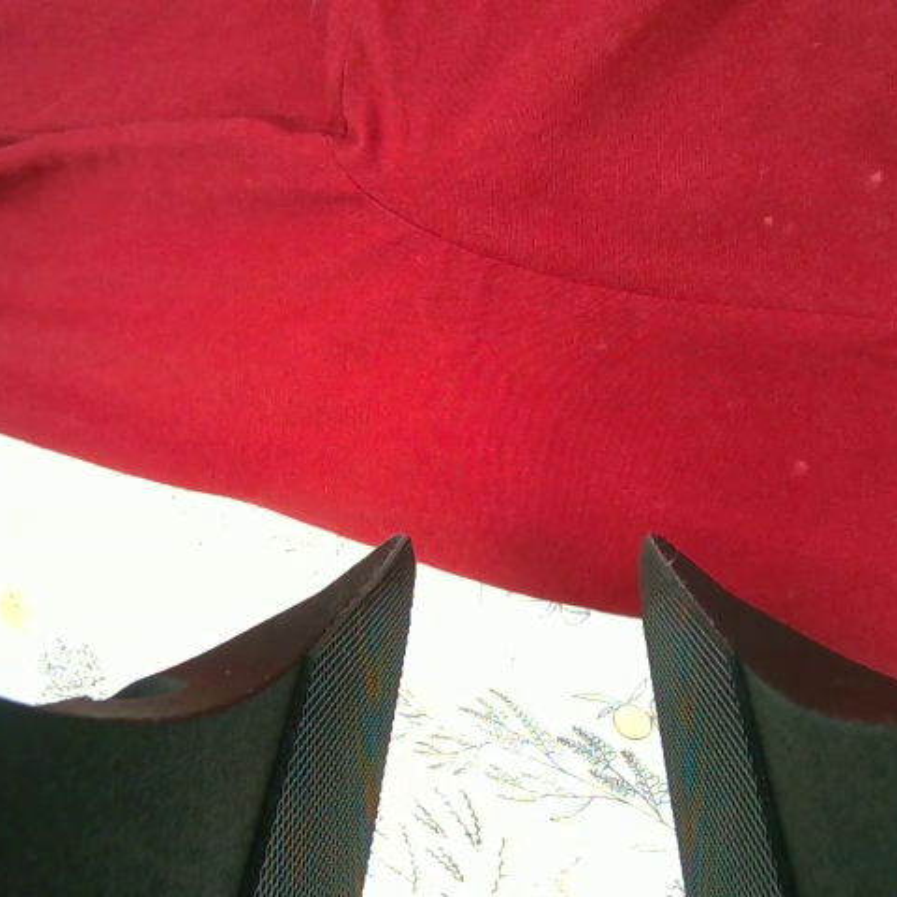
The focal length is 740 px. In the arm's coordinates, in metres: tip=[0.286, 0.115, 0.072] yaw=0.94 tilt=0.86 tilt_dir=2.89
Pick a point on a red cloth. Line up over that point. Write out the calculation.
Red cloth: pixel (527, 288)
Spot straight below the gripper: (607, 510)
Offset right in the picture ≈ -0.021 m
Offset up in the picture ≈ 0.060 m
Picture right, in the arm's axes = (cos(yaw), sin(yaw)) = (cos(0.94), sin(0.94)) = (0.590, 0.808)
Picture up, in the arm's axes = (-sin(yaw), cos(yaw)) = (-0.808, 0.590)
Move = offset right × picture right + offset up × picture up = -0.021 × (0.590, 0.808) + 0.060 × (-0.808, 0.590) = (-0.061, 0.018) m
Target = tip + move = (0.286, 0.115) + (-0.061, 0.018) = (0.225, 0.133) m
Distance to move = √((-0.061)² + 0.018²) = 0.064 m
Lined up already (within 0.02 m)? 0.064 ≥ 0.02, so no
